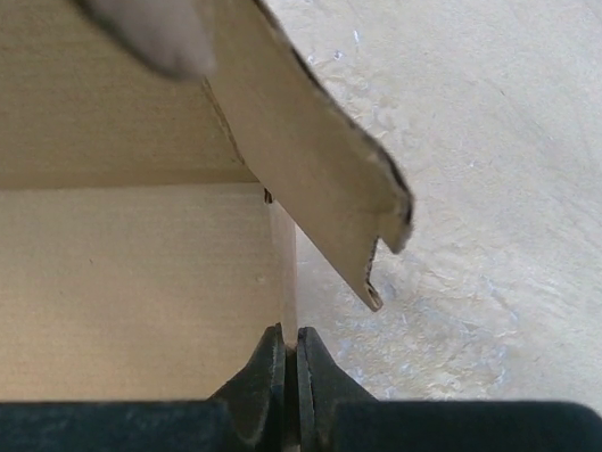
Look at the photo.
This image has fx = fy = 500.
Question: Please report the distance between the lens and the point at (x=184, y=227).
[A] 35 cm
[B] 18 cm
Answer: B

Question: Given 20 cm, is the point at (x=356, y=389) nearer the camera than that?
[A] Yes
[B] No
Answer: A

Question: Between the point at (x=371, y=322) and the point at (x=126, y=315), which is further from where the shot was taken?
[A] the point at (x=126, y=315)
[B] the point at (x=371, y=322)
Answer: B

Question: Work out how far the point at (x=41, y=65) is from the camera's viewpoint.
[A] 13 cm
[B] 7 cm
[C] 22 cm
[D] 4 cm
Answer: A

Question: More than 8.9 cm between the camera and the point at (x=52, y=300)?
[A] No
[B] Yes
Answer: B

